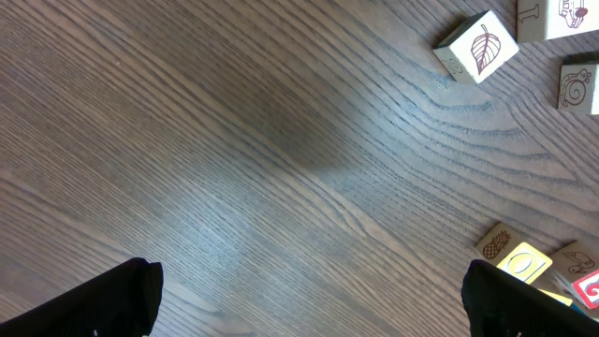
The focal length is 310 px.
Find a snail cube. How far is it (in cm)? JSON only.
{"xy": [578, 92], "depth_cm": 19.1}
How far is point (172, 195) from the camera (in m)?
0.252
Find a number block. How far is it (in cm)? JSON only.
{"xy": [506, 252], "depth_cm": 21.9}
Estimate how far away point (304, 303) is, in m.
0.277
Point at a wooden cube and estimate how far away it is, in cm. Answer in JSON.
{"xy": [473, 51], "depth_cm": 17.8}
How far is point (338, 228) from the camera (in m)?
0.252
